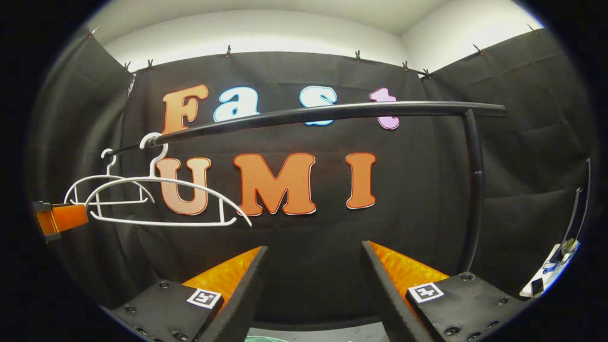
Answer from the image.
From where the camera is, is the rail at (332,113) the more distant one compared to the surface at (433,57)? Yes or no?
No

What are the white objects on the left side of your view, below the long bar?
They are white clothes hangers.

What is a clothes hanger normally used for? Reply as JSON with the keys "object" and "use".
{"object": "clothes hanger", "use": "hanging up clothes"}

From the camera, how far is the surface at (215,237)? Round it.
82cm

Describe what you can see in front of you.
A black rail with white hangers on its left side stands before a black cloth backdrop with colourful letters spelling "Fast UMI", with two gripper fingers with orange inner parts at the bottom.

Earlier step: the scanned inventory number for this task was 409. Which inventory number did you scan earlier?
The inventory number I scanned earlier was 409.

